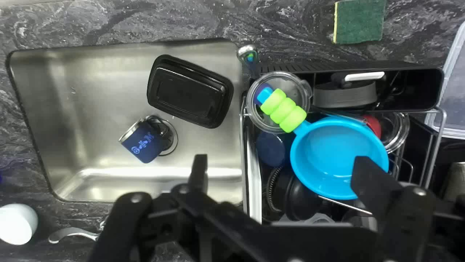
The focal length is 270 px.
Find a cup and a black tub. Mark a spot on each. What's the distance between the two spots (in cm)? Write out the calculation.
Cup: pixel (142, 144), depth ≈ 70.9 cm
Black tub: pixel (187, 94), depth ≈ 67.2 cm
Difference in the image plane ≈ 18.0 cm
Depth difference = 70.9 − 67.2 = 3.7 cm
Straight-line distance = √(difference in the image plane² + depth difference²) = √(18.0² + 3.7²) = 18.4 cm
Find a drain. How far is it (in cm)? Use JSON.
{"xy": [174, 144], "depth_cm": 78.8}
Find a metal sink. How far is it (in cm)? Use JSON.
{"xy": [91, 98], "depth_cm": 74.8}
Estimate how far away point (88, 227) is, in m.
0.772
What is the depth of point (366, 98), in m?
0.330
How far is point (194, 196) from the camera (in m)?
0.111
